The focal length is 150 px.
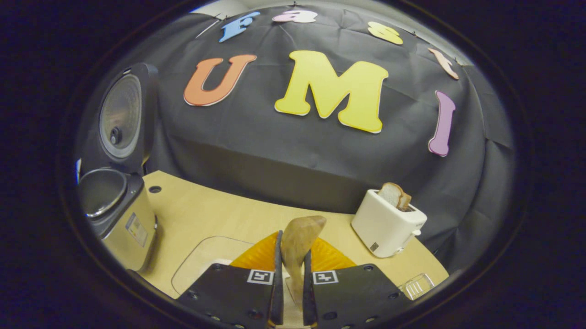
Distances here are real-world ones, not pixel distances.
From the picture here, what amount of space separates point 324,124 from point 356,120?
10.4 centimetres

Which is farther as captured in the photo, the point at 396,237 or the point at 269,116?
the point at 269,116

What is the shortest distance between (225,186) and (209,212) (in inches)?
7.17

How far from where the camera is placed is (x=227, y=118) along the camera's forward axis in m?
0.46

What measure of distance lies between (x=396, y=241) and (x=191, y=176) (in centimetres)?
77.0

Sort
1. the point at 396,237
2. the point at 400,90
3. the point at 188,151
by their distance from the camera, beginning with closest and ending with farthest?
the point at 396,237
the point at 400,90
the point at 188,151

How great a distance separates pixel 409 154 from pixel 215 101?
2.394 feet

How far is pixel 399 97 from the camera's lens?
1.114 ft

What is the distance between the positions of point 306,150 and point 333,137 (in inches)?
3.87

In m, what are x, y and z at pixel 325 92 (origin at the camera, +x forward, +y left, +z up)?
(0.393, -0.111, 0.303)

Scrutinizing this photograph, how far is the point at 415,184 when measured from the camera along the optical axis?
441mm

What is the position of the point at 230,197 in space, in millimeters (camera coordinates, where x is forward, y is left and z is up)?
(503, 208, -75)

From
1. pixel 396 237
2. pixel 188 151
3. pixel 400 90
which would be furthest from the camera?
pixel 188 151

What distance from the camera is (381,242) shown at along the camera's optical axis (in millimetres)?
299

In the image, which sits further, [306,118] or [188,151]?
[188,151]

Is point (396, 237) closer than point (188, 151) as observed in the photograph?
Yes

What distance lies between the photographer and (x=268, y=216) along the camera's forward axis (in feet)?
1.46

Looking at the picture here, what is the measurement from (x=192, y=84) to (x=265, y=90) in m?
0.38

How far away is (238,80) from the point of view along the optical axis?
1.372ft

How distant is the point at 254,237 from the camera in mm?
337

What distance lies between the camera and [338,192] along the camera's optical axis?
1.624 feet

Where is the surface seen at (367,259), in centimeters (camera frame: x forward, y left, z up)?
(30.1, -20.3, -24.3)

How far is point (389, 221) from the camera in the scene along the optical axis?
0.30 meters
